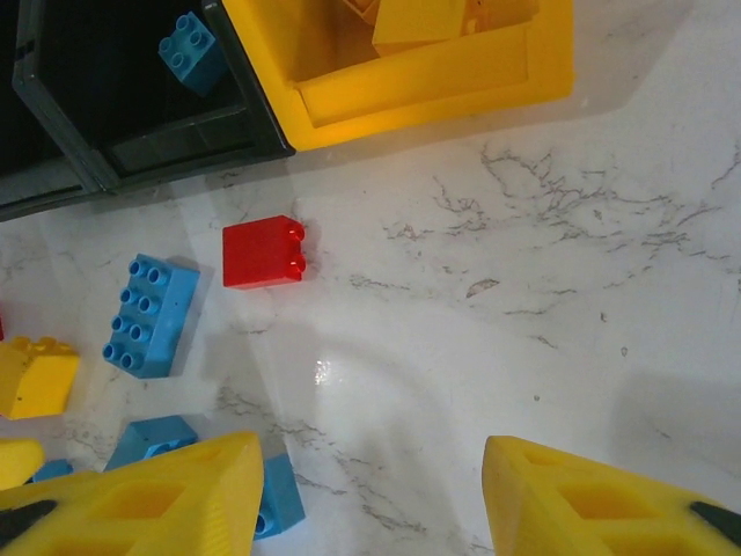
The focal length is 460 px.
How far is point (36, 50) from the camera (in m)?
0.21
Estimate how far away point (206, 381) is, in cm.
24.8
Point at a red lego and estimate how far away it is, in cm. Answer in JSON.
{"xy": [264, 251], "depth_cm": 22.6}
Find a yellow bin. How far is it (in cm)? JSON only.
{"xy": [440, 87], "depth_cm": 18.1}
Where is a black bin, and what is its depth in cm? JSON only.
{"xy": [185, 148], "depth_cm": 22.7}
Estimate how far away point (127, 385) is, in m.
0.27
